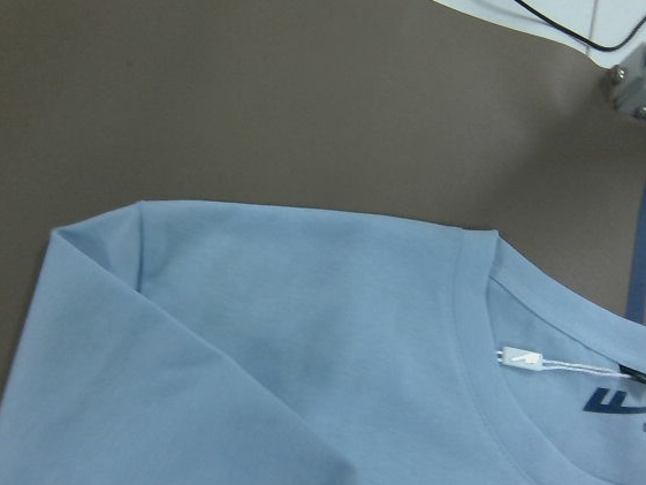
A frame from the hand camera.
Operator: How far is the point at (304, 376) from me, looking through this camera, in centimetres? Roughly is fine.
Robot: 22
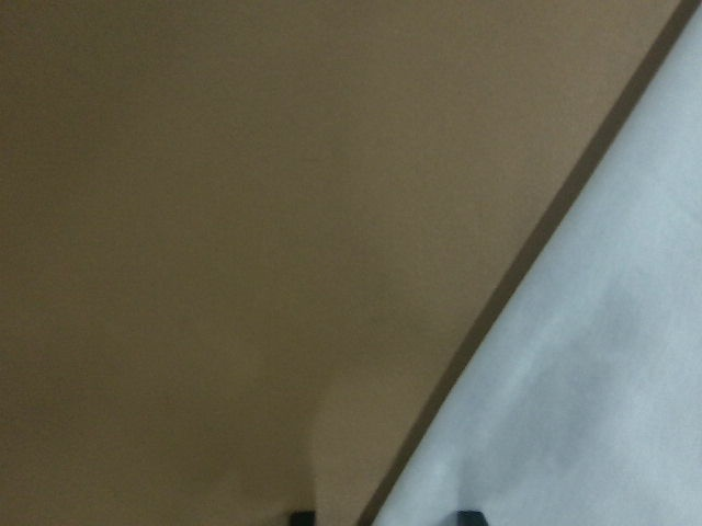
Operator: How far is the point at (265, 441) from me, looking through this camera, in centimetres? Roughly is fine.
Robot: 16
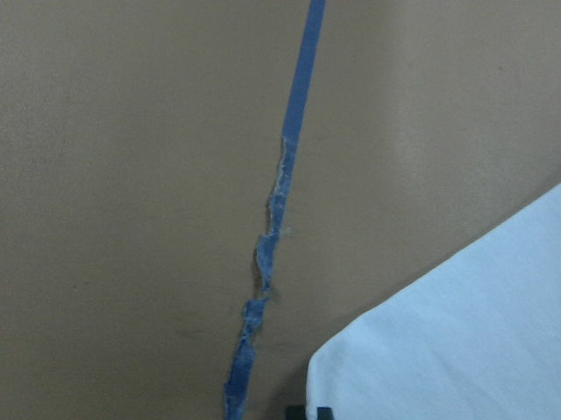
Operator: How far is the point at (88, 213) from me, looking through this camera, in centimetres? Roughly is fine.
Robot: 20
